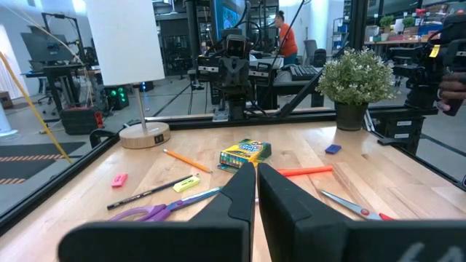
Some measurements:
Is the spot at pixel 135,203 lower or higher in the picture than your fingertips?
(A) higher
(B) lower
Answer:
(B) lower
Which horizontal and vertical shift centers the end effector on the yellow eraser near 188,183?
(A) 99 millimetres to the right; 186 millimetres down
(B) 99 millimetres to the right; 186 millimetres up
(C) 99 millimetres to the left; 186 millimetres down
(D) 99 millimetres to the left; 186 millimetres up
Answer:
(C) 99 millimetres to the left; 186 millimetres down
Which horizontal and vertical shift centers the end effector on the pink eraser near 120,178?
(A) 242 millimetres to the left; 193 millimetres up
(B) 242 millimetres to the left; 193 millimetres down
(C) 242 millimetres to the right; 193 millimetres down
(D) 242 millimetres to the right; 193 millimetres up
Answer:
(B) 242 millimetres to the left; 193 millimetres down
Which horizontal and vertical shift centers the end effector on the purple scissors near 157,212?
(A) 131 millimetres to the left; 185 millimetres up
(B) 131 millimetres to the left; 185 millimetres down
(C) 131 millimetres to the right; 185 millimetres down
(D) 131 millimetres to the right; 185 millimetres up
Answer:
(B) 131 millimetres to the left; 185 millimetres down
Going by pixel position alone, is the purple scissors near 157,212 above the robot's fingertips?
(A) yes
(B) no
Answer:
(B) no
